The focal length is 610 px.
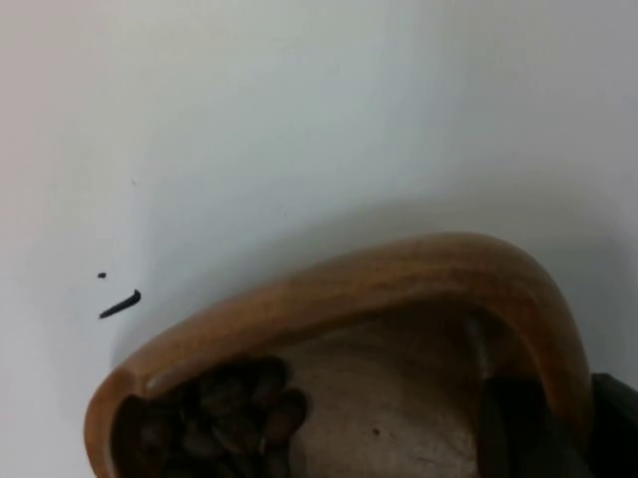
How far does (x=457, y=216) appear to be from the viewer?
0.400 ft

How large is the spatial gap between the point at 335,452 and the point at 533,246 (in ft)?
0.188

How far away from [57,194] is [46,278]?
19 mm

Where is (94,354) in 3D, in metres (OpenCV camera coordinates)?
(-0.049, 0.021, 0.134)

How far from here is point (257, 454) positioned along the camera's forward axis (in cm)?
12.2

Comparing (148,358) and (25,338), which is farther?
(25,338)

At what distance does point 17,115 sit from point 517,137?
0.103m

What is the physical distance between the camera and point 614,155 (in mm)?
117

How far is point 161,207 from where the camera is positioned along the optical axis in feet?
0.422

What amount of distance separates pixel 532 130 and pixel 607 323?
0.041 m

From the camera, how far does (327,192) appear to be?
0.408ft

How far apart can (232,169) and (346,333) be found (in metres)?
0.041

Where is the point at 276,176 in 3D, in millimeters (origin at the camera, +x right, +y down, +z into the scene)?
(-9, -16, 125)

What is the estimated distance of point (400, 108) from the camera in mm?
121

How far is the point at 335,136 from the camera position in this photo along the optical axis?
123mm

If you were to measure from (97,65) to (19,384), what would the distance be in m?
0.072

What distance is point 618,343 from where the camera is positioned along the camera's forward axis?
0.398ft

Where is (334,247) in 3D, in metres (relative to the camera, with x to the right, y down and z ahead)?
(0.003, -0.002, 0.125)

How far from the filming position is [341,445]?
0.405 ft
